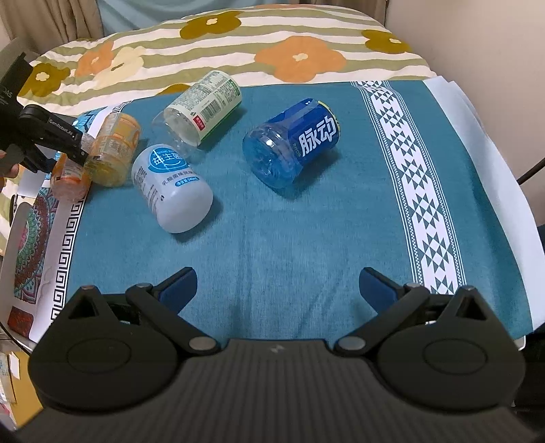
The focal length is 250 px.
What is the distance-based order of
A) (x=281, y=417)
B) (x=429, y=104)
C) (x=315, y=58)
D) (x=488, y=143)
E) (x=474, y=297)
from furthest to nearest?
1. (x=315, y=58)
2. (x=429, y=104)
3. (x=488, y=143)
4. (x=474, y=297)
5. (x=281, y=417)

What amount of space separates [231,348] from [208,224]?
20.7cm

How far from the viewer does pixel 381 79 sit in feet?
1.99

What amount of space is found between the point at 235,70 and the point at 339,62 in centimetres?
32.2

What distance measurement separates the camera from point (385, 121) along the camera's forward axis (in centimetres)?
31.6

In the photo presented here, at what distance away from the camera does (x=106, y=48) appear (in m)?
0.82

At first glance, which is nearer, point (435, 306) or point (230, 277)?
point (435, 306)

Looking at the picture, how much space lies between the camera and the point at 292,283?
0.22 meters

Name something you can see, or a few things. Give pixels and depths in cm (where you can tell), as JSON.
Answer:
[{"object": "white wall", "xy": [477, 41]}, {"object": "white cup", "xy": [170, 190], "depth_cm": 20.1}, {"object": "teal cloth", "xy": [306, 238], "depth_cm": 24.3}, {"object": "green-white cup", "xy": [204, 102], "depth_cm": 26.1}, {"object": "blue cup", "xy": [292, 143], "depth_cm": 22.2}]

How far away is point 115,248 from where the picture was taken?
0.24m

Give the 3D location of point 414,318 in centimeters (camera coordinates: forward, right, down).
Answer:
(6.9, 4.6, 3.6)

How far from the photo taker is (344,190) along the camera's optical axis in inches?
10.50

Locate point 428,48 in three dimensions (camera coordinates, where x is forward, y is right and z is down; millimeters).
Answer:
(788, 659, -695)

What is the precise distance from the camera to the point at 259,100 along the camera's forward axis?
0.34 m

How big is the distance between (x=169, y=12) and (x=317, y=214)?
1.56 meters

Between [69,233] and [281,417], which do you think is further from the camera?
[69,233]

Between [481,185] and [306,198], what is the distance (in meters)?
0.24

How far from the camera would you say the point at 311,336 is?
200 millimetres
